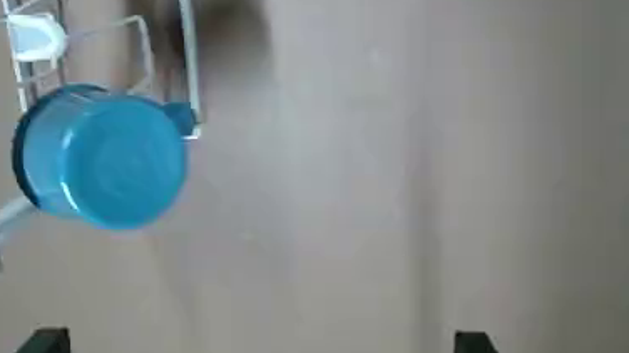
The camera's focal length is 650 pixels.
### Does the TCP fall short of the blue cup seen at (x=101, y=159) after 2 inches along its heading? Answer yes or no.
Yes

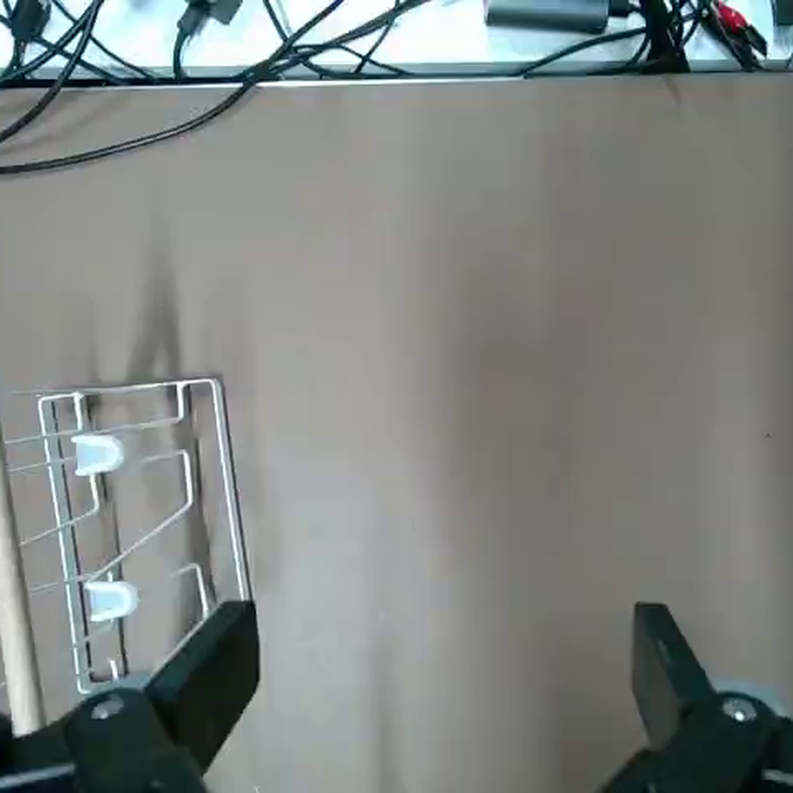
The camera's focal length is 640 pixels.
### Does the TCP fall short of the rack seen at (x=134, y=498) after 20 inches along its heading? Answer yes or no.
No

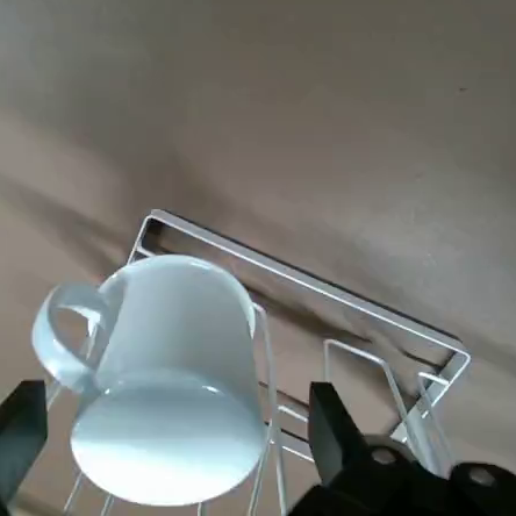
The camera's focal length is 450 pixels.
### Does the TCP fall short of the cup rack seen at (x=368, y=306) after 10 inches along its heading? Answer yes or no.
No

